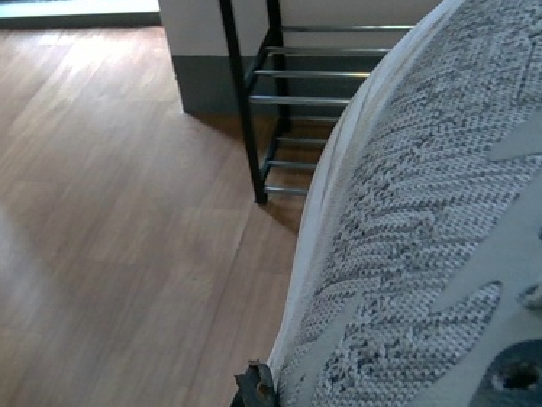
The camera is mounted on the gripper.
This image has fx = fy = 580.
* **point x=492, y=71 camera depth:** 4.4 in
* **point x=90, y=78 farther than point x=235, y=336 by:** 20.5 in
* **farther item, point x=96, y=155 vs point x=397, y=341:** point x=96, y=155
